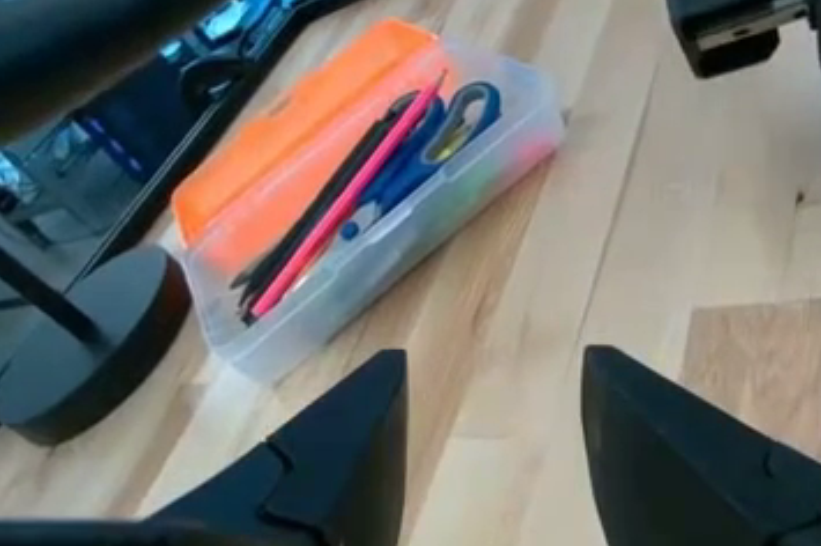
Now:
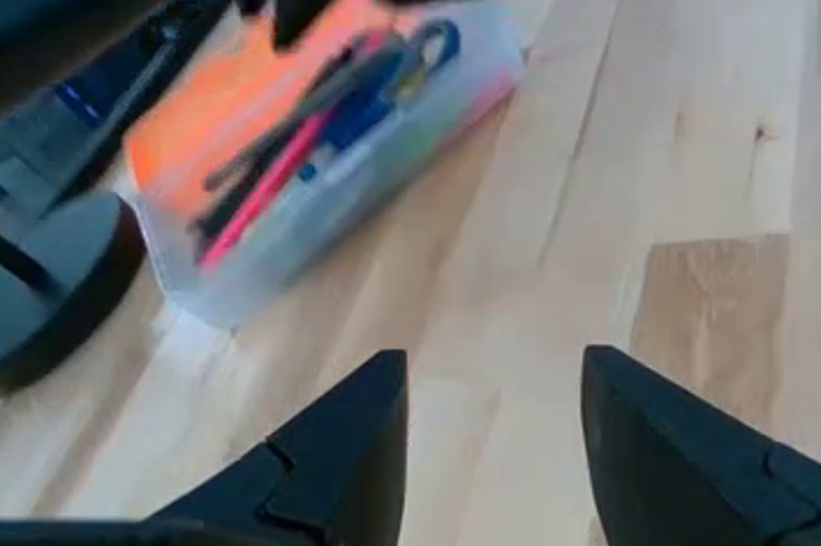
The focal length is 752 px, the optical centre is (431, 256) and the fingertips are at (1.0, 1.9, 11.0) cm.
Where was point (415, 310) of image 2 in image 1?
[456, 369]
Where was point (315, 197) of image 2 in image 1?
[358, 255]
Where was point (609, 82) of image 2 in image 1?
[649, 144]
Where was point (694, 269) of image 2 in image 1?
[737, 334]
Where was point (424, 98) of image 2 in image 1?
[465, 159]
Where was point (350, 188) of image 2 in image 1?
[392, 247]
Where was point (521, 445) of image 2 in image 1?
[563, 507]
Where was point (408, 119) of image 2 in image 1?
[449, 179]
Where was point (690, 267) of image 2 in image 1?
[732, 331]
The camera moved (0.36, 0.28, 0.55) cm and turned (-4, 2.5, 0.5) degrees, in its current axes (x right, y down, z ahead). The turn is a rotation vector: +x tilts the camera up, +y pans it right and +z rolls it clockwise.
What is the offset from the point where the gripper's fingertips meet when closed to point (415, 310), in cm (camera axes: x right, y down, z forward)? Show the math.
Same point in image 1: (456, 369)
Lens distortion: small
With the camera's turn undone = (456, 369) rotated by (4, -2.5, -0.5) degrees = (424, 316)
Shift in x = 424 - 415 = 9 px, too small to triangulate
Depth ≈ 31.5 cm
Right of the camera = (x - centre x) · depth / focal length = (415 - 431) · 31.5 / 752 = -0.7 cm
Down from the camera = (y - centre y) · depth / focal length = (310 - 256) · 31.5 / 752 = 2.3 cm
From the fingertips = (right, down, depth) - fingertips = (-0.7, 2.3, 31.5) - (1.0, 1.9, 11.0) = (-1.7, 0.4, 20.5) cm
Is that point where the fingertips would close? no
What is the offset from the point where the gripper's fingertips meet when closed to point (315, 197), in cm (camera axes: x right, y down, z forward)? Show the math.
Same point in image 1: (358, 255)
Lens distortion: small
With the camera's turn undone = (358, 255) rotated by (4, -2.5, -0.5) degrees = (324, 203)
Shift in x = 324 - 315 = 9 px, too small to triangulate
Depth ≈ 35.1 cm
Right of the camera = (x - centre x) · depth / focal length = (315 - 431) · 35.1 / 752 = -5.4 cm
Down from the camera = (y - centre y) · depth / focal length = (197 - 256) · 35.1 / 752 = -2.8 cm
From the fingertips = (right, down, depth) - fingertips = (-5.4, -2.8, 35.1) - (1.0, 1.9, 11.0) = (-6.4, -4.7, 24.1) cm
Is that point where the fingertips would close? no
